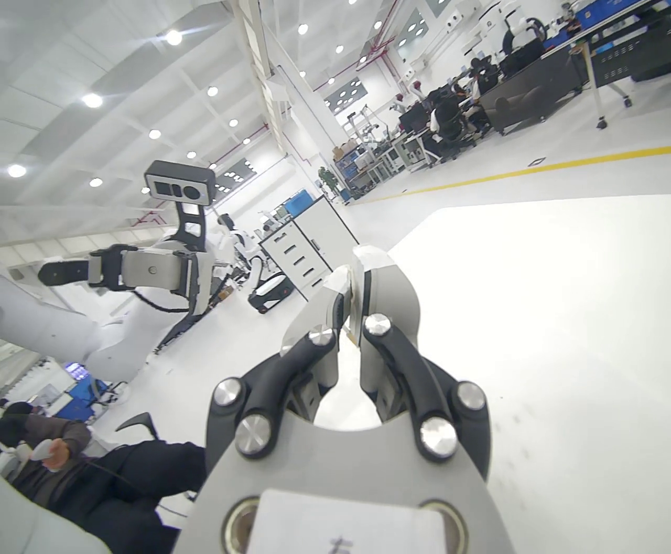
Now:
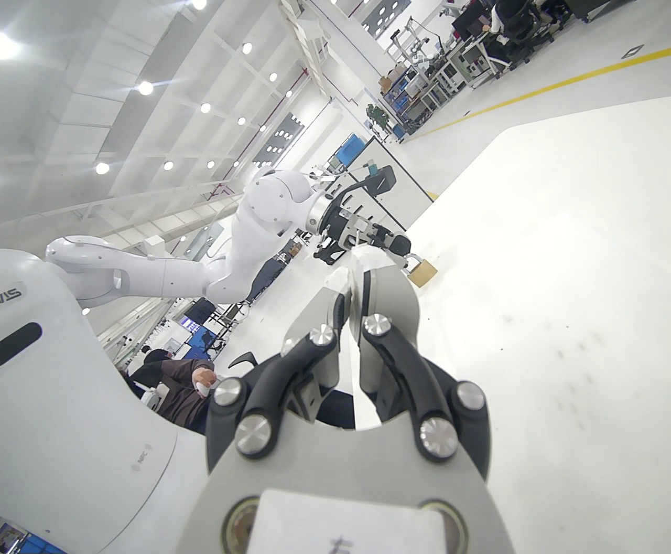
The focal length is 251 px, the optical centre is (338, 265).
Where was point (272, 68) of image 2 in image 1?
[234, 115]
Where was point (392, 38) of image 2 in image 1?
[348, 117]
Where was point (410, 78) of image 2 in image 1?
[359, 153]
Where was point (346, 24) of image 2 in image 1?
[310, 97]
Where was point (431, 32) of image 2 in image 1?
[381, 120]
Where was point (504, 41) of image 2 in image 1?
[438, 139]
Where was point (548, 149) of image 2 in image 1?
[478, 232]
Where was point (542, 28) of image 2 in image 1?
[468, 134]
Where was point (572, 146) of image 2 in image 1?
[499, 233]
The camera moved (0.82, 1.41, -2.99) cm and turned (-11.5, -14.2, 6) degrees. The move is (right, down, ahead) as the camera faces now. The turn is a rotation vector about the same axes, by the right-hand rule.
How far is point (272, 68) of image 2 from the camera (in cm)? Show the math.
Match in image 1: (234, 115)
Lens distortion: too large to triangulate
Depth ≈ 529.1 cm
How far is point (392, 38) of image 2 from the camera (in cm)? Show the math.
Match in image 1: (348, 117)
Lens distortion: too large to triangulate
Depth ≈ 529.4 cm
